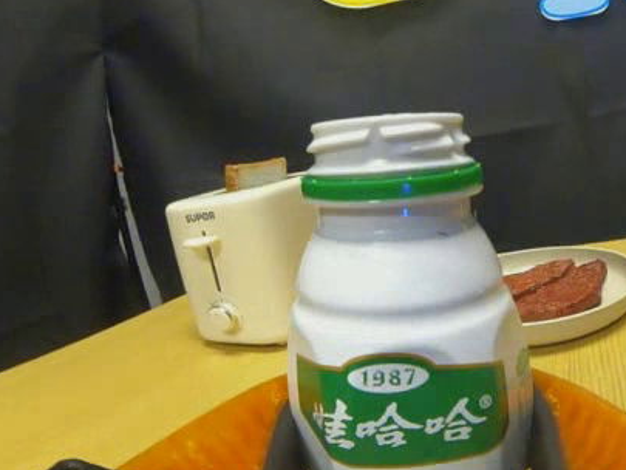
1. what depth is the orange plate at (612, 449) at
~8.5 cm
2. what depth is pixel (425, 425) at
~9.3 cm
3. what depth is pixel (201, 251) at
~42.4 cm
4. what depth is the toaster at (234, 263) at
~41.6 cm
5. what depth is pixel (538, 412) at
~10.7 cm
6. what depth is pixel (433, 17) at
~67.6 cm
7. between pixel (238, 367) and pixel (404, 220) which is further from camera
pixel (238, 367)
8. Estimate depth: pixel (518, 28).
~62.9 cm
